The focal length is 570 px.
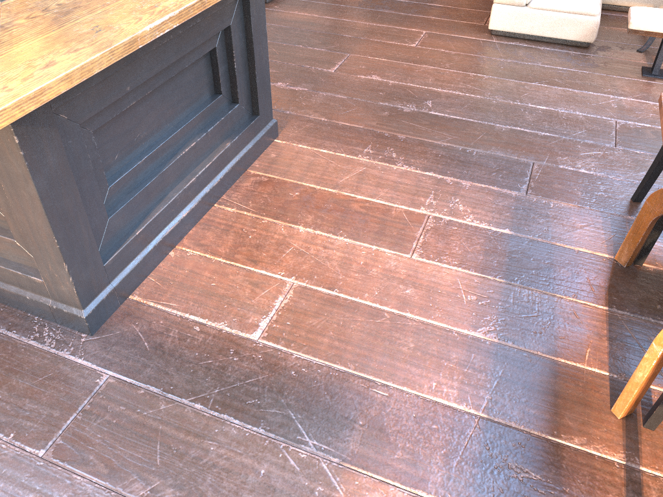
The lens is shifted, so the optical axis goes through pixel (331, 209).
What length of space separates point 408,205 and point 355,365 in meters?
0.96

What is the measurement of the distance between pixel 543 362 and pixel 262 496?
1054 mm

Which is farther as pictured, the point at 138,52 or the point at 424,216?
the point at 424,216

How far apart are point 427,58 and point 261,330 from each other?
2.66 meters

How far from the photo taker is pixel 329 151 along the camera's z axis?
311 cm

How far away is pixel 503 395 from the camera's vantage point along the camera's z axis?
191 cm

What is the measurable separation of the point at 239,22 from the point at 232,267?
45.3 inches

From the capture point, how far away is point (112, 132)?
2.16 meters

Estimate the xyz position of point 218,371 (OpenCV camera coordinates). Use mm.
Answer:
(-392, 560, 1988)

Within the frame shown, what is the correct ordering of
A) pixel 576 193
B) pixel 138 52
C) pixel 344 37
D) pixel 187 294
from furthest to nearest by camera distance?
pixel 344 37
pixel 576 193
pixel 187 294
pixel 138 52

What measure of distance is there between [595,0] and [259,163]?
2850 mm

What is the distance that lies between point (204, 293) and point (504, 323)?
1163mm

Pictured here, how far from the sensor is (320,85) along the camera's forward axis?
3.76 meters

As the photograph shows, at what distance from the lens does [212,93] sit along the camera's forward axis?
2743mm

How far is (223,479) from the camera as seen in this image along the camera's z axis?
169 centimetres

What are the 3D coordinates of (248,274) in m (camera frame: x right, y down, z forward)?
(-0.34, 0.27, 2.36)

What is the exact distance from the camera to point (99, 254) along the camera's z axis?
81.3 inches

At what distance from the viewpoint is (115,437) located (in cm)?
179

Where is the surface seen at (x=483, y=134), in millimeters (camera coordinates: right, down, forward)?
(862, -426, 3254)

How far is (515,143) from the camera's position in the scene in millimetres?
3177

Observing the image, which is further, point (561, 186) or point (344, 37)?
point (344, 37)

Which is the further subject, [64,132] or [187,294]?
[187,294]

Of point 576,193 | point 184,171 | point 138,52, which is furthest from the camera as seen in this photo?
point 576,193
